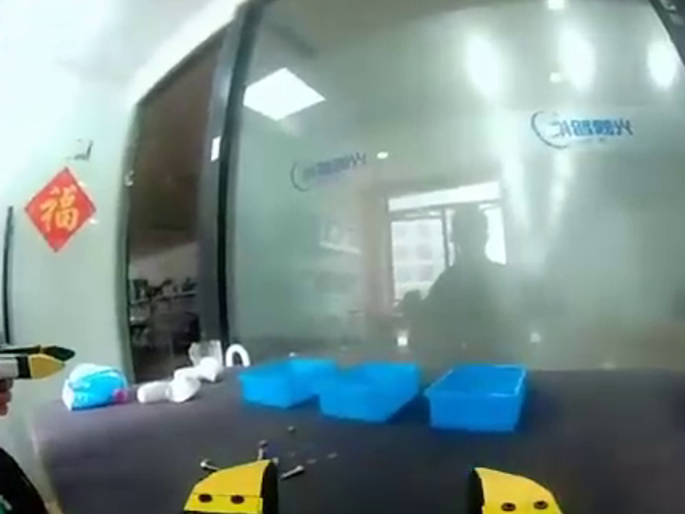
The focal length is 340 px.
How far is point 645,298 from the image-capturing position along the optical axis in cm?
47.3

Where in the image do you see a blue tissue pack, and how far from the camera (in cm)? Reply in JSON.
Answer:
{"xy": [96, 385], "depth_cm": 49.2}

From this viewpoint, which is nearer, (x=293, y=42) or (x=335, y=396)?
(x=335, y=396)

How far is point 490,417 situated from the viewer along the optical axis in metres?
0.338

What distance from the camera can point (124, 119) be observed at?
5.313ft

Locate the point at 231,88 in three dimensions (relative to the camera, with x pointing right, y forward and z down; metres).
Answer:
(-0.433, 1.138, -0.652)

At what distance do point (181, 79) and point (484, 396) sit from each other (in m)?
1.933

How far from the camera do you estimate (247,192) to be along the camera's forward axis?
105.9 cm

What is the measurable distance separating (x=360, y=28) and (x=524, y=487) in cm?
112.0

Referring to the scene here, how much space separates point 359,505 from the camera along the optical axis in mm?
223

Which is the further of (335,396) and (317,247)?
(317,247)

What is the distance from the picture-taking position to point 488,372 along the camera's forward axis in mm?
473

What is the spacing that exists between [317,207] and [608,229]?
701 millimetres

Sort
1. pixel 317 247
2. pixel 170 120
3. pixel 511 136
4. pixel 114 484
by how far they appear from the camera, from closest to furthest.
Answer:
pixel 114 484, pixel 511 136, pixel 317 247, pixel 170 120

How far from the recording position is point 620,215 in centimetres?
51.4

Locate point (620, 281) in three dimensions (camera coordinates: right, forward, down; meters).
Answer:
(0.546, 0.507, 0.025)

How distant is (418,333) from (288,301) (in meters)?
0.382

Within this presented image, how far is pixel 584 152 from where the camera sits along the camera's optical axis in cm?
55.7
